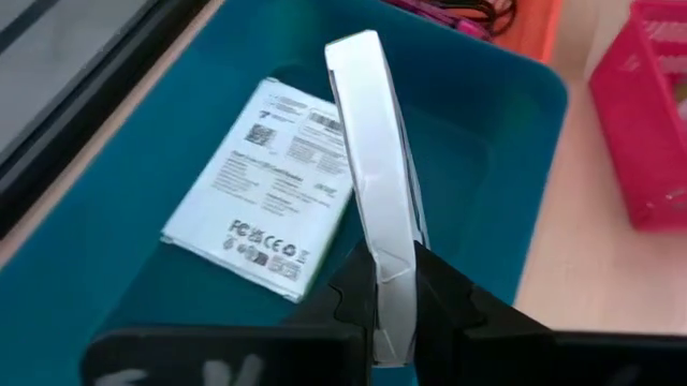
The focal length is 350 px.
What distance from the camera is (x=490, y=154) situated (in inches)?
9.30

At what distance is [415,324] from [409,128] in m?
0.181

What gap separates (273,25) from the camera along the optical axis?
213 millimetres

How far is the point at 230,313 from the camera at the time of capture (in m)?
0.188

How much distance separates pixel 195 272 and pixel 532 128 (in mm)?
208

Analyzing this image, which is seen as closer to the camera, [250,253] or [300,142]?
[250,253]

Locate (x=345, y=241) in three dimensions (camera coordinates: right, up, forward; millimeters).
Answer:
(-1, -27, 209)

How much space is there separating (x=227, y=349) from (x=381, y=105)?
0.225 ft

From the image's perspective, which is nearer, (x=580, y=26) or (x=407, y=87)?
(x=407, y=87)

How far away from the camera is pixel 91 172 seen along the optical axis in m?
0.145

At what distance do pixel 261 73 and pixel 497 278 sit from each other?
185 mm

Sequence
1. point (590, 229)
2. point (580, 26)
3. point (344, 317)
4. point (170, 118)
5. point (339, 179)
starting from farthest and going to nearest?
point (580, 26) → point (590, 229) → point (339, 179) → point (170, 118) → point (344, 317)

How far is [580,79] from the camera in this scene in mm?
273

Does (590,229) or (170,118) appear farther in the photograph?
(590,229)

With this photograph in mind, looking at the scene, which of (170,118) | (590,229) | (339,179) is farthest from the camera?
(590,229)

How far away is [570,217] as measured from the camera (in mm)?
229

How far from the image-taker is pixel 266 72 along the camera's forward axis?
232 millimetres

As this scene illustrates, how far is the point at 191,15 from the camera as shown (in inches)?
9.99

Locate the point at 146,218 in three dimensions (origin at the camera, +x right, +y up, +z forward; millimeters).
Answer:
(-107, -12, 185)

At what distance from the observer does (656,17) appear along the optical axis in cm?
23.1

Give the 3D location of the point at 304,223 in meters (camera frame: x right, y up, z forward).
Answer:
(-0.023, -0.015, 0.193)

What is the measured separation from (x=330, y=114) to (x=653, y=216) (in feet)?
0.686
